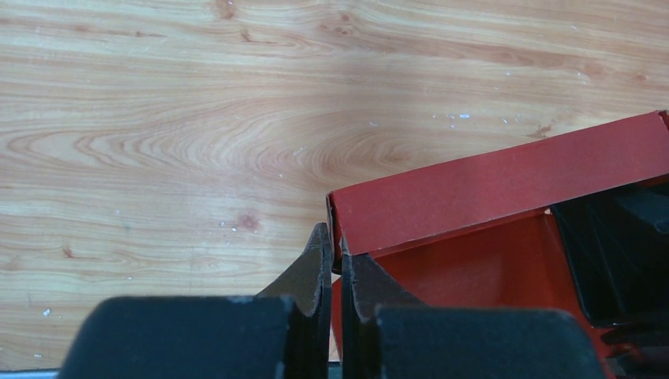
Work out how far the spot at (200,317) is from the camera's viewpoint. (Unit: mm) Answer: 32 mm
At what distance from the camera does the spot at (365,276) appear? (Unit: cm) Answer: 9.0 cm
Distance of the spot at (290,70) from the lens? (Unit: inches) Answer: 10.4 in
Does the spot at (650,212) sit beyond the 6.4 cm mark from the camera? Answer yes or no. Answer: Yes
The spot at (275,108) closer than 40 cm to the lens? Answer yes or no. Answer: Yes
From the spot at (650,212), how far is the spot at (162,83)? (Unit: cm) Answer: 28.9 cm
